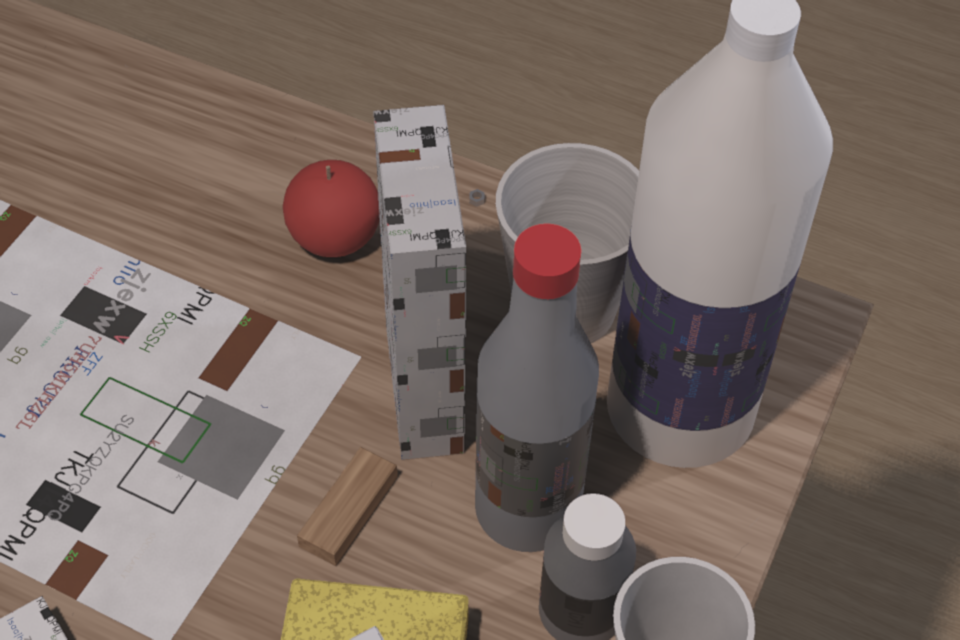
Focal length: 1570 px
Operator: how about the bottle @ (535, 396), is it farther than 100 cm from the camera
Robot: no
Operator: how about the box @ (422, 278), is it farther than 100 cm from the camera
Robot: no
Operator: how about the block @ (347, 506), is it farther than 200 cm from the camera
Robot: no
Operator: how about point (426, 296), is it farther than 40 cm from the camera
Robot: yes
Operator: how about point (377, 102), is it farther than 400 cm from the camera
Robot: no
